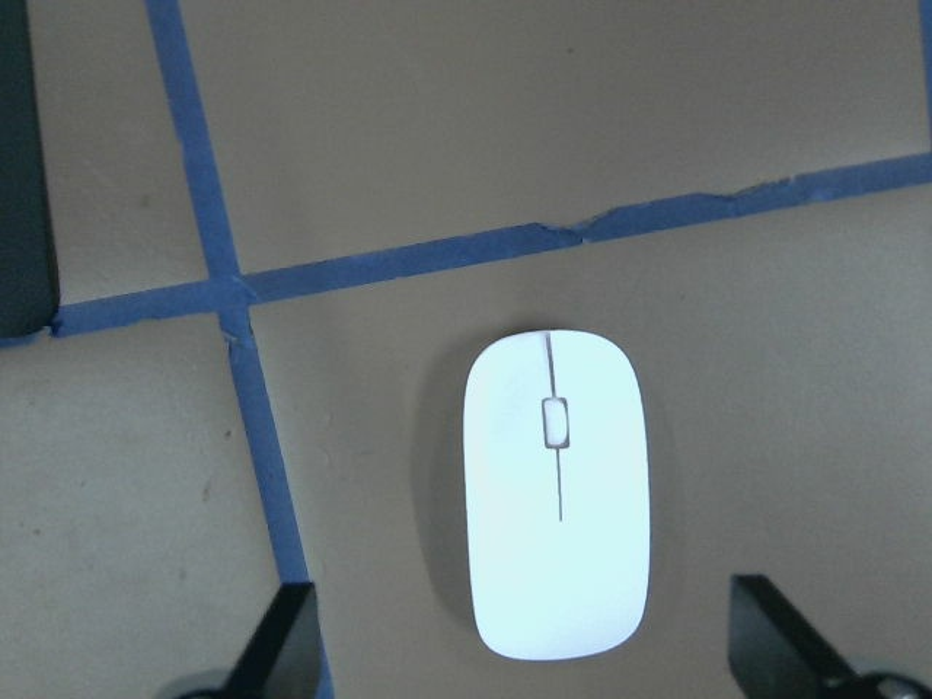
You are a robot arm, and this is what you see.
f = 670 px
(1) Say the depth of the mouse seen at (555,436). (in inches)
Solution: Looks like 8.1 in.
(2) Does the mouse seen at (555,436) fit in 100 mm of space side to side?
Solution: Yes
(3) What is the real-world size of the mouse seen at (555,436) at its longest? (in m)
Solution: Probably 0.111 m.
